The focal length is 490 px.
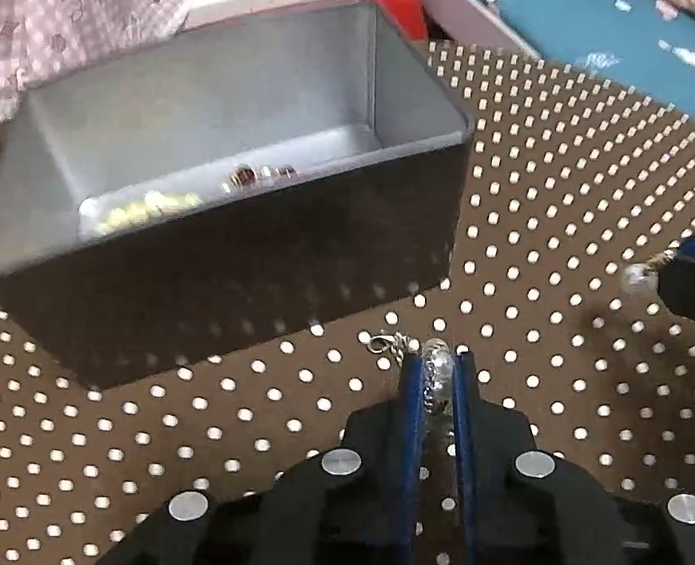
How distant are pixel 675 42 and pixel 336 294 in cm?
112.8

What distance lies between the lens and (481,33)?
3.182 feet

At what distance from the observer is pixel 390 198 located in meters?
0.129

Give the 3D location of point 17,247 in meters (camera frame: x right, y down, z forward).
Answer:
(-0.108, -0.009, 0.133)

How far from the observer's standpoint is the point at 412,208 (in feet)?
0.444

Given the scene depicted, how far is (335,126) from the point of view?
0.719ft

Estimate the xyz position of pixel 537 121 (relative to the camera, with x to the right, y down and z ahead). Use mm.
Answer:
(94, -81, 226)

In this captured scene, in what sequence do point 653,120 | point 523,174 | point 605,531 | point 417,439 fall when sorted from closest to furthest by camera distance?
point 605,531, point 417,439, point 523,174, point 653,120

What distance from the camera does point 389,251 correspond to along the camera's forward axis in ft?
0.487

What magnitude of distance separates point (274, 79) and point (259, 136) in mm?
30

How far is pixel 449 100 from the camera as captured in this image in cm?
12.9

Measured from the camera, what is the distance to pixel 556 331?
6.39 inches

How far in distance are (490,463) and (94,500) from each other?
13.0 centimetres

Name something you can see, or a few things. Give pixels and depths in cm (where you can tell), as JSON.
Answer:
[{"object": "dark grey open box", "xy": [216, 157], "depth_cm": 21.2}, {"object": "silver crystal bracelet", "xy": [432, 360]}, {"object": "brown polka-dot table", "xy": [41, 468]}]

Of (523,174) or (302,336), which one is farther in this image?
(523,174)

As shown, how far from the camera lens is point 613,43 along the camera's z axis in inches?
31.93

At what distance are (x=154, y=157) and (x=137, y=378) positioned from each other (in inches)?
3.74
